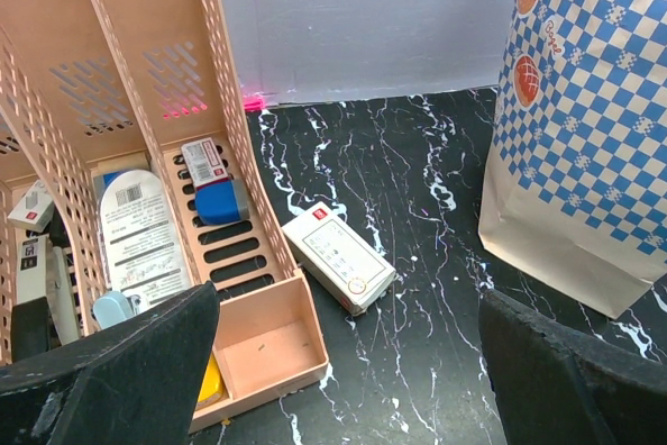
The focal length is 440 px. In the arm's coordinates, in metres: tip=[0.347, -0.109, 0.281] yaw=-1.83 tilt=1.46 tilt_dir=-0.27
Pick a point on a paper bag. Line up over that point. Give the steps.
Paper bag: at (606, 139)
Going straight down, the gripper lands at: (318, 439)
Offset right in the image ~ 0.213 m
Offset up in the image ~ 0.195 m
Image right, in the arm's axes = (cos(yaw), sin(yaw)) = (cos(-1.83), sin(-1.83)) = (-0.256, -0.967)
Image up, in the arm's axes = (-sin(yaw), cos(yaw)) = (0.967, -0.256)
Move = offset right * image right + offset up * image up = 0.213 * (-0.256, -0.967) + 0.195 * (0.967, -0.256) = (0.134, -0.256) m
Target = tip + move = (0.347, -0.109) + (0.134, -0.256) = (0.481, -0.365) m
Distance to move = sqrt(0.134**2 + (-0.256)**2) = 0.289 m
Lined up to begin with (within 0.02 m)? 0.289 >= 0.02, so no
